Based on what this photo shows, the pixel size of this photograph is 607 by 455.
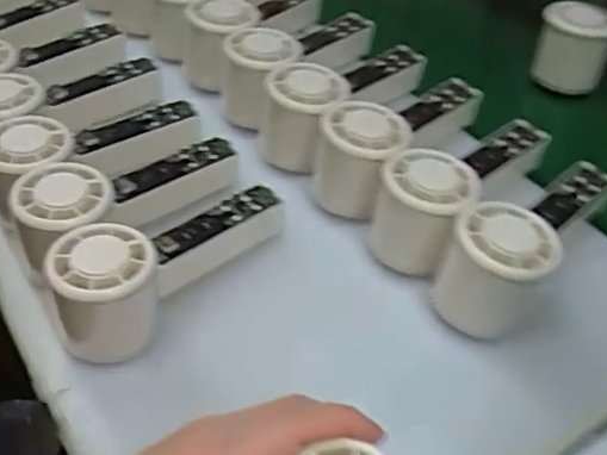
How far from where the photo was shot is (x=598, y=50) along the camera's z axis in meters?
0.58

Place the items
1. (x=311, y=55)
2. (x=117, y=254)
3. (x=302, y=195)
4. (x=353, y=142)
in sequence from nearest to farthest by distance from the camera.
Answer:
(x=117, y=254), (x=353, y=142), (x=302, y=195), (x=311, y=55)

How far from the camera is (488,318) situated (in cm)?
40.4

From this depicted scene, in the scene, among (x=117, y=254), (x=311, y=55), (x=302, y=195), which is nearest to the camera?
(x=117, y=254)

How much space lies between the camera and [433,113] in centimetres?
51.6

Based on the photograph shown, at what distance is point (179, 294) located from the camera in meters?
0.42

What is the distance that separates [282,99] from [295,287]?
12.4 cm

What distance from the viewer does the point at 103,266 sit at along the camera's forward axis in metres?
0.37

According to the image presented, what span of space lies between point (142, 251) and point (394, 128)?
179 mm

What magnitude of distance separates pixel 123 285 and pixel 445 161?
203mm

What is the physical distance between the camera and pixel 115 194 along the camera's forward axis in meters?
0.43

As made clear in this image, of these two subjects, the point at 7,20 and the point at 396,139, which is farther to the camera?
the point at 7,20

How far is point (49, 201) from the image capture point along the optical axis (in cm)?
40.5

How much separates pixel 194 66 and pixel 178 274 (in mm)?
236

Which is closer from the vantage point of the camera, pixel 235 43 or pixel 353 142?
pixel 353 142

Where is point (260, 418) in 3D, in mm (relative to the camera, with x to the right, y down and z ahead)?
(-18, 81, 301)

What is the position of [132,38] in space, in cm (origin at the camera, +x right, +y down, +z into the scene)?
(-14.7, -16.3, 61.3)

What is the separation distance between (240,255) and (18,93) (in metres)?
0.19

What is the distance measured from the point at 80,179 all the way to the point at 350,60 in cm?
25.2

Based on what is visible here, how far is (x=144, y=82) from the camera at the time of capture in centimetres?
54.1

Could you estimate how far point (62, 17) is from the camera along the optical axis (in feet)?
1.99

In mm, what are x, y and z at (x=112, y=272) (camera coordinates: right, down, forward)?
(-97, 23, 363)

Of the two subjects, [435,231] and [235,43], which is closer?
[435,231]
